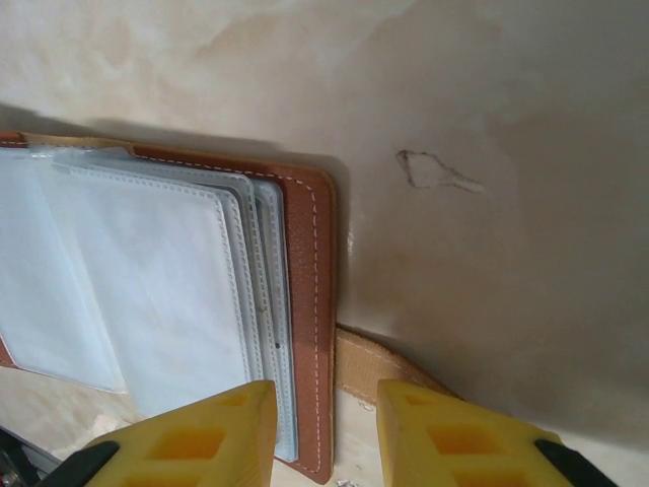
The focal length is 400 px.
Report the depth value at the point at 459,339. Answer: around 0.089 m
quick check: the point at 43,168 or the point at 408,17 closer to cam? Answer: the point at 408,17
Along the viewing direction, how far away is the point at 51,175? Answer: around 0.111 m
Depth of the point at 226,430 from the viewer? Answer: around 0.068 m
How far does the point at 432,327 lie from the point of view of this shot? Answer: around 0.091 m
camera to the point at 135,451 distance pls Answer: around 0.061 m
